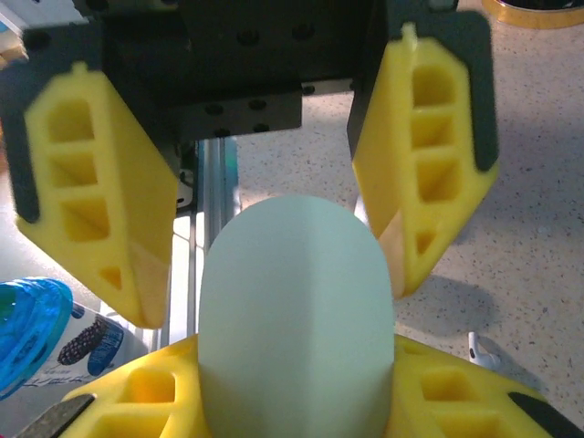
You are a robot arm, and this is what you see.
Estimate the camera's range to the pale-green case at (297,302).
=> 2.8 in.
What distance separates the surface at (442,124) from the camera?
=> 3.5 in.
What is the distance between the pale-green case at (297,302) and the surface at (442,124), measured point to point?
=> 2.2 in.
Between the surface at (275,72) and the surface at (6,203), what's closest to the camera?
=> The surface at (275,72).
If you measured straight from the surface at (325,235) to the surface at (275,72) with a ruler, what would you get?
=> 2.7 in.
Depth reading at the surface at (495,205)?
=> 13.2 in.
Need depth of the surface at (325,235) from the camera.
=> 2.9 in.
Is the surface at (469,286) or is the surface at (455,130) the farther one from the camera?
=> The surface at (469,286).
